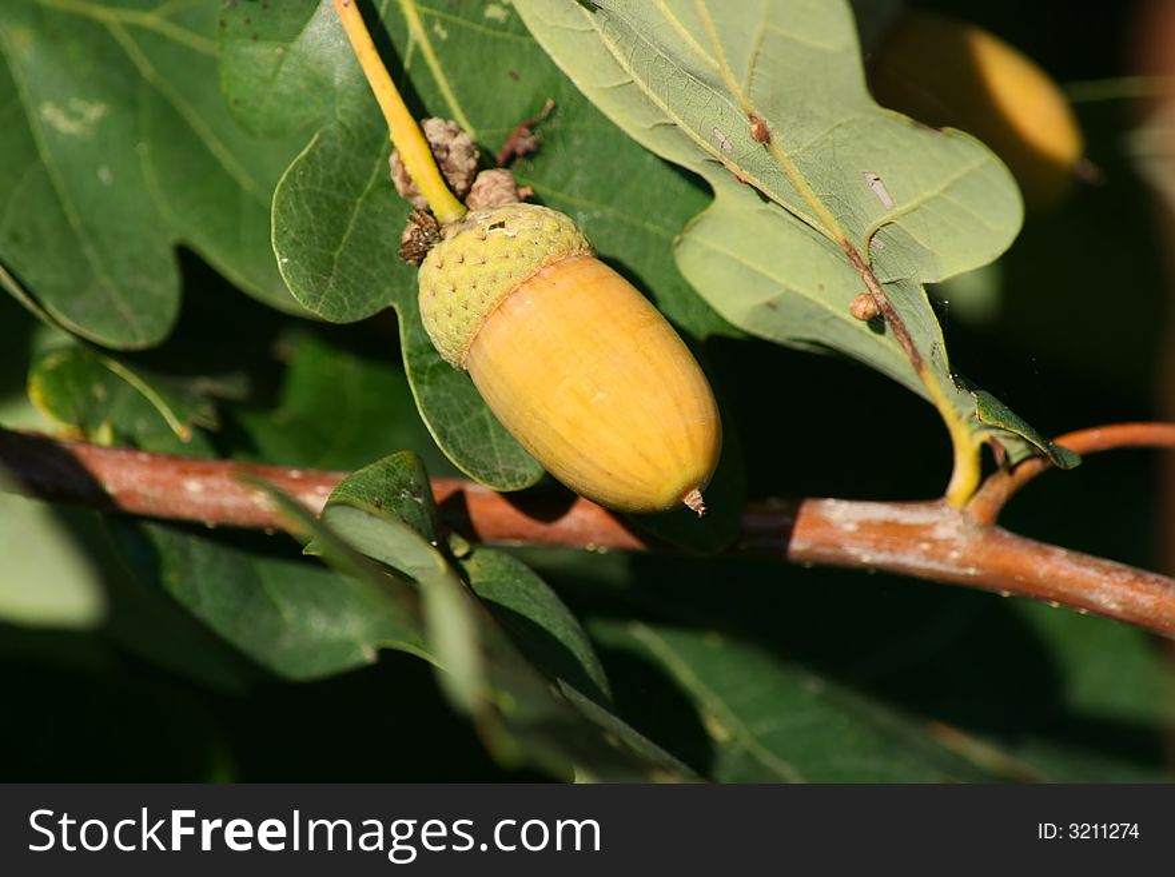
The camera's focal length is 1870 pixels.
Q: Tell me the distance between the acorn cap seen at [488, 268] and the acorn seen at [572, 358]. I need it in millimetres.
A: 10 mm.
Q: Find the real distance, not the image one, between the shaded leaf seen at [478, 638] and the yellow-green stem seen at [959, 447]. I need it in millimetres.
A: 55 mm.
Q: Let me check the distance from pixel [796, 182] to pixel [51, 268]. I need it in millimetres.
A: 76 mm.
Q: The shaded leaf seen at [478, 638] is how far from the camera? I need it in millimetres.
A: 123 mm.
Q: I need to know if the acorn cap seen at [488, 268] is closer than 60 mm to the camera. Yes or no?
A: No.
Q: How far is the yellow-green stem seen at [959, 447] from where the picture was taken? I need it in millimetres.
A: 160 mm.
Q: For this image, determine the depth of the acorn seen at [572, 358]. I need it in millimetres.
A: 137 mm.
